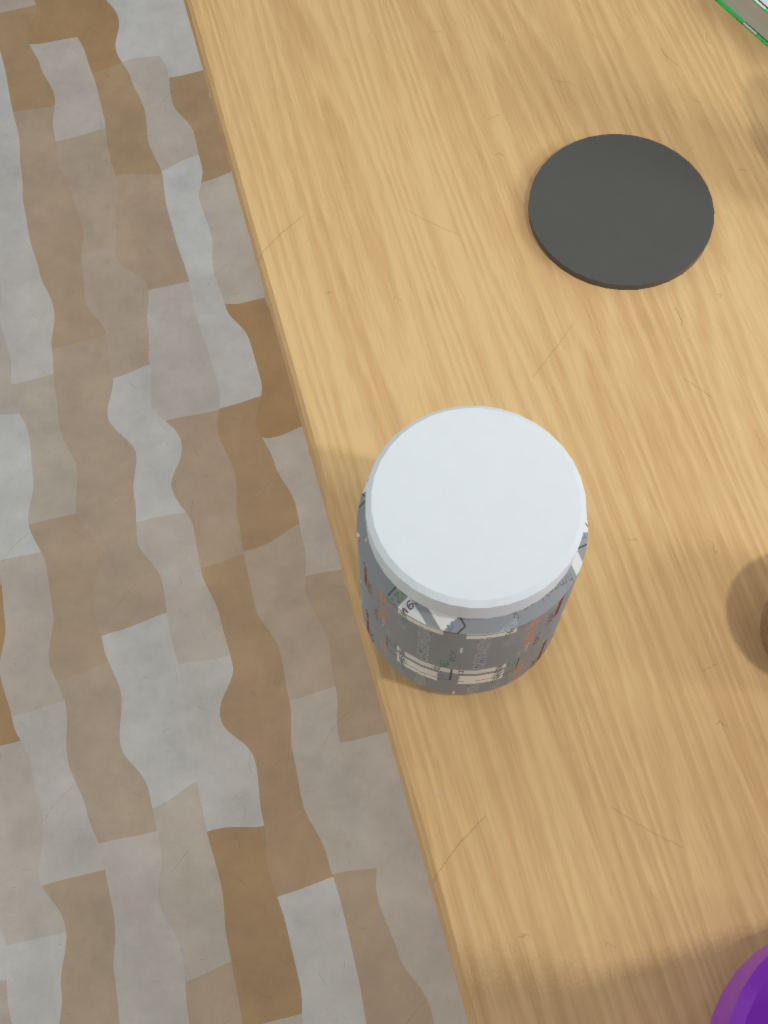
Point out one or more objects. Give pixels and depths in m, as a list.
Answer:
- jar (469,547): 0.401 m

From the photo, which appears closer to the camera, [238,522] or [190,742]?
[190,742]

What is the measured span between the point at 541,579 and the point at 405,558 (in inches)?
1.76

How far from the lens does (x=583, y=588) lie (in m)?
0.504

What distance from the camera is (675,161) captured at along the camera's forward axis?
58.6cm

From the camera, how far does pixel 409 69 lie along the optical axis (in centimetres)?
61.4

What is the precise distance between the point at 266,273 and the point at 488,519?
217mm

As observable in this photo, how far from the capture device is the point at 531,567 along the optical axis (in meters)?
0.398

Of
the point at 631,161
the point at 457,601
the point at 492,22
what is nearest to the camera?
the point at 457,601

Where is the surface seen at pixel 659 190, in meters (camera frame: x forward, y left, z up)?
(0.579, -0.131, 0.152)

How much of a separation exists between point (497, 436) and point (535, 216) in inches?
7.70

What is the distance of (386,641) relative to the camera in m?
0.462

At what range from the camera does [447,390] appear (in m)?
0.541

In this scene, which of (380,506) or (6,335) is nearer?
(380,506)

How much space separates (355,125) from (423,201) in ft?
0.185

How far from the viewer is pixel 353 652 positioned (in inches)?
46.65

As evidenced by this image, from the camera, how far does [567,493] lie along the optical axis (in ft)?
1.339

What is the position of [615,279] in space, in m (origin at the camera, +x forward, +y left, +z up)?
(0.559, -0.106, 0.106)
